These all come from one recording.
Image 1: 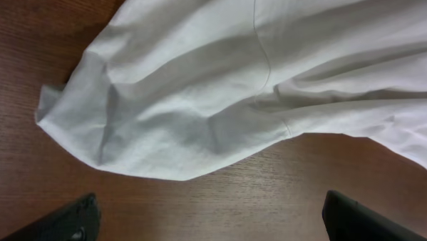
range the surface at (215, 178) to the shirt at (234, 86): 95 mm
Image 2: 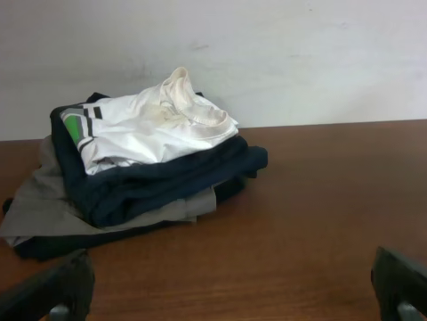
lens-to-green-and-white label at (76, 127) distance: 411 mm
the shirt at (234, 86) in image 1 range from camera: 179 mm
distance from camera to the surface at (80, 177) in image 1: 182 mm
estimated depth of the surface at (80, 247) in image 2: 350 mm
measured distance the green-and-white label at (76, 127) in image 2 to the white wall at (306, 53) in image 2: 432 mm
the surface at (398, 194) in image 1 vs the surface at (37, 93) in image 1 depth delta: 189 mm
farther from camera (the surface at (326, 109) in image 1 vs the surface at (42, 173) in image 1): The surface at (326, 109) in image 1
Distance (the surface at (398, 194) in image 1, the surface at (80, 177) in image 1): 417 mm
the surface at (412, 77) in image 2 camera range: 568 mm
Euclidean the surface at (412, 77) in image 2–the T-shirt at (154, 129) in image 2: 536 mm
